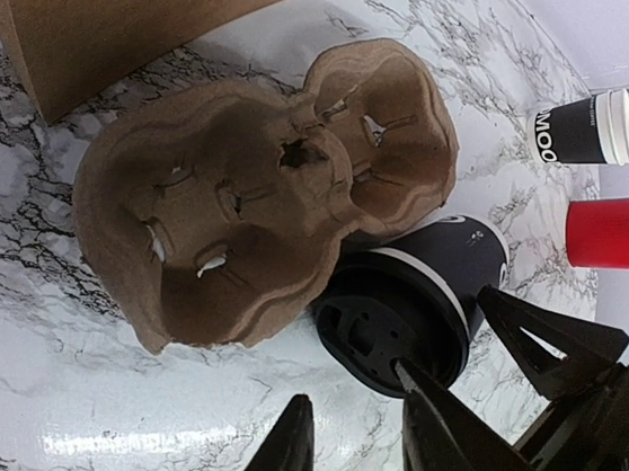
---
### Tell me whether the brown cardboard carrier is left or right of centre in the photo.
Left.

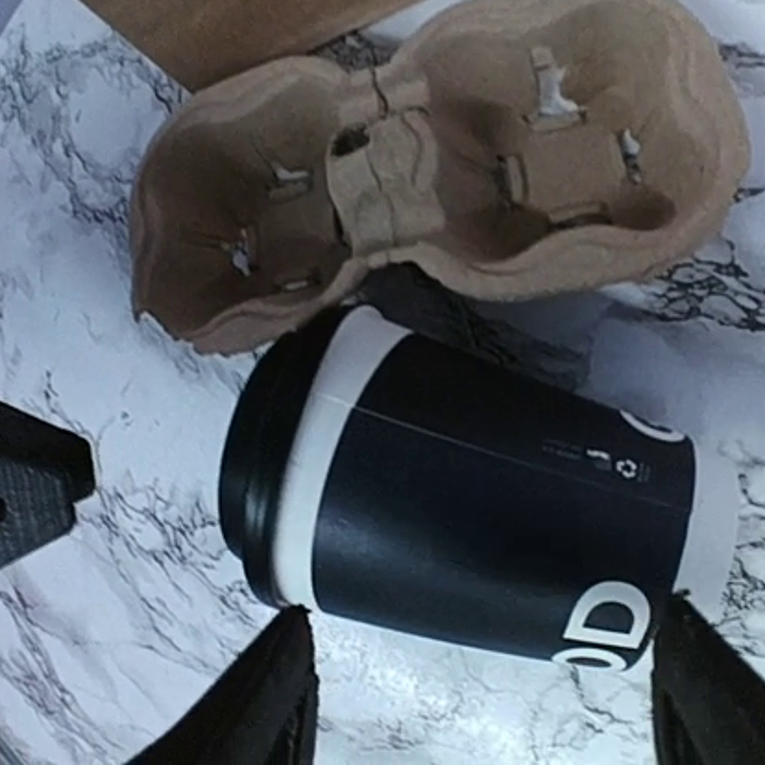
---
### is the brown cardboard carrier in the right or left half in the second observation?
Right.

